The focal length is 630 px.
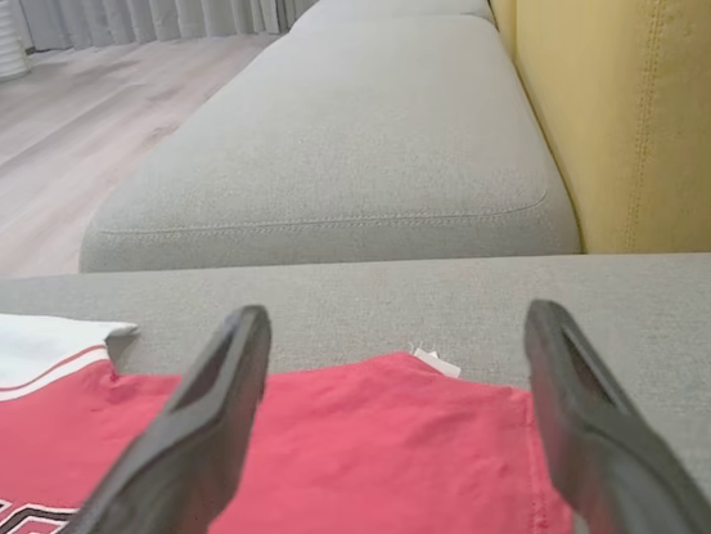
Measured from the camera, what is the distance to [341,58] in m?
1.204

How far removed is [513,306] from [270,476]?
0.645 feet

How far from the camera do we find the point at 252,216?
69.4 centimetres

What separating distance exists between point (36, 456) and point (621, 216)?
52.3 cm

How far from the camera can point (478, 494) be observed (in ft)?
0.915

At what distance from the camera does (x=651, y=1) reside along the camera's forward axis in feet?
1.641

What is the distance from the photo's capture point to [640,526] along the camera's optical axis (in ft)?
0.220

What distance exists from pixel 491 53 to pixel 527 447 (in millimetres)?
1045

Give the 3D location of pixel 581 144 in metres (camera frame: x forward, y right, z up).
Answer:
(0.669, 0.243, 0.132)

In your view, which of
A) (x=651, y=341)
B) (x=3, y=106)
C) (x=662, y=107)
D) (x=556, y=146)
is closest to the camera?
(x=651, y=341)

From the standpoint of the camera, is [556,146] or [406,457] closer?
[406,457]

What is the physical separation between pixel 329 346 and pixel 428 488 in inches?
5.13

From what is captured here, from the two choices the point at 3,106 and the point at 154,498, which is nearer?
the point at 154,498

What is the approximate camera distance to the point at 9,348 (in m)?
0.429

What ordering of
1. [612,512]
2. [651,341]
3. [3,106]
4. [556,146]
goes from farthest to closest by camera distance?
[3,106]
[556,146]
[651,341]
[612,512]

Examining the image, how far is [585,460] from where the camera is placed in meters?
0.078

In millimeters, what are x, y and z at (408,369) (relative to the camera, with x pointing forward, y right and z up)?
(316, 27, -52)

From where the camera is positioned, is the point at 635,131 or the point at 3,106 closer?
the point at 635,131

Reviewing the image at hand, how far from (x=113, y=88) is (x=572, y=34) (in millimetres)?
2624

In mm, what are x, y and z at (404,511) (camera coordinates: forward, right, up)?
(278, 22, -108)

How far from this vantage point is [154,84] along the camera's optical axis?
9.625ft

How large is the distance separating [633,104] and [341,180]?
312mm

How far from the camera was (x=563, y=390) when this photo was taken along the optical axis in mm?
87
